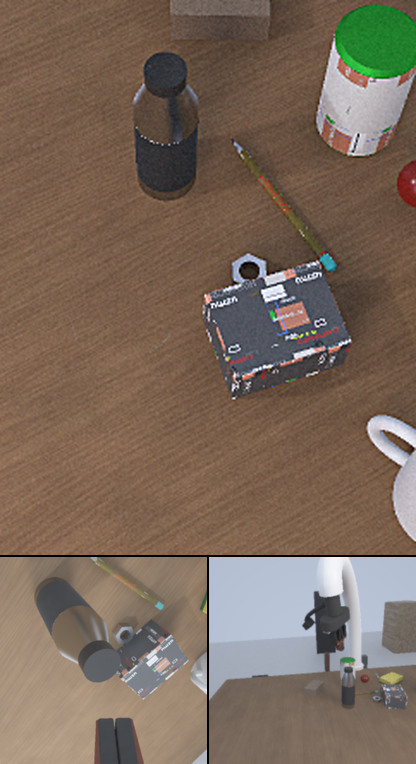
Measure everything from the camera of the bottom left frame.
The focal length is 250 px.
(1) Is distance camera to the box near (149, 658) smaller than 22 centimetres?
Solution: no
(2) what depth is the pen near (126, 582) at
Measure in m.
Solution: 0.319 metres
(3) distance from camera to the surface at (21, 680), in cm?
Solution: 34.6 centimetres
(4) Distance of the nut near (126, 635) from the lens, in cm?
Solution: 36.8 centimetres
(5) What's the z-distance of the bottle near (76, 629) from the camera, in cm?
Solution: 20.0 centimetres
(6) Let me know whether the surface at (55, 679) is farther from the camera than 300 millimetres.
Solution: yes
